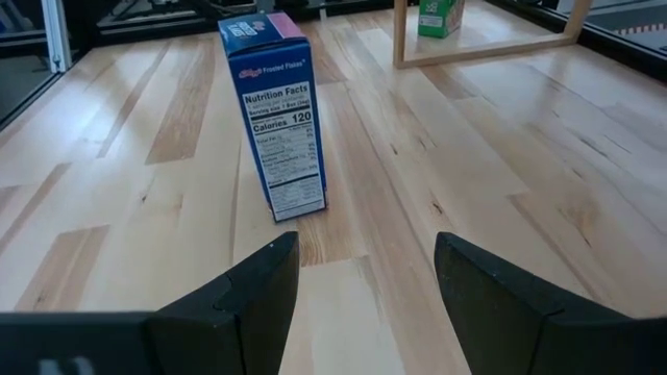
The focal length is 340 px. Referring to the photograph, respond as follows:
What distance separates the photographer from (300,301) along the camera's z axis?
0.646 feet

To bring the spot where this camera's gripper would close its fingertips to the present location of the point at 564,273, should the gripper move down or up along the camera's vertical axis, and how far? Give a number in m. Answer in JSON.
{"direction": "down", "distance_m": 0.030}

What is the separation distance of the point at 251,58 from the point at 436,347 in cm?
17.3

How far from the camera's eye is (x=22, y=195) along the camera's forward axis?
290 mm

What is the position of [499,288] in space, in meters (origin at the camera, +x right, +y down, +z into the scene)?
(0.033, 0.020, 0.070)

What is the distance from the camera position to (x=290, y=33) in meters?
0.178

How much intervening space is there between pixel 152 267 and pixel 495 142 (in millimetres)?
291

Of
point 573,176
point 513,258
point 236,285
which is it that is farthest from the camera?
point 573,176

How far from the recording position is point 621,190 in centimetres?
24.7

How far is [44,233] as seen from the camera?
253 millimetres

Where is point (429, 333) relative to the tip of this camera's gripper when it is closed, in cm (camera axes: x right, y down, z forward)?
(3.8, 5.6, 6.8)

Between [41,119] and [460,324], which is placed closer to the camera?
[460,324]

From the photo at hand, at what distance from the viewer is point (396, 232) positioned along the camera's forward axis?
232 millimetres

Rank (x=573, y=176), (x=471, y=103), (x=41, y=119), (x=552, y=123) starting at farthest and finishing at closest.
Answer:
(x=41, y=119)
(x=471, y=103)
(x=552, y=123)
(x=573, y=176)

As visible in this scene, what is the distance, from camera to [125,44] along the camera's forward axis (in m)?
0.592

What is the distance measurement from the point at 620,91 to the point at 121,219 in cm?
49.3

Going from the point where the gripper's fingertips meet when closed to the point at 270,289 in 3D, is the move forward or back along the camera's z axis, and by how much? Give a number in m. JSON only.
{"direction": "back", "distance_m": 0.034}

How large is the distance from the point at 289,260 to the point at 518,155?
0.261m

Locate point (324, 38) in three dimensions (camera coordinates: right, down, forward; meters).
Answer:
(-0.022, -0.245, 0.535)

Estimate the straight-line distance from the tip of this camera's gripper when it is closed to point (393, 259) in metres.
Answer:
0.112

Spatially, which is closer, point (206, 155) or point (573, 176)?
point (573, 176)

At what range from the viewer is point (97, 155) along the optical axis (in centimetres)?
33.0

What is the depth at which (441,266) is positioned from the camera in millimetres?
100

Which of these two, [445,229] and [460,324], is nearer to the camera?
[460,324]

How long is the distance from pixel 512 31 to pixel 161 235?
1.765 ft

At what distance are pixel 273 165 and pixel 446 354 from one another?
0.144 meters

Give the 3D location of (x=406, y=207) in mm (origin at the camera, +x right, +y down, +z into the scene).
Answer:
(50, 12, 249)
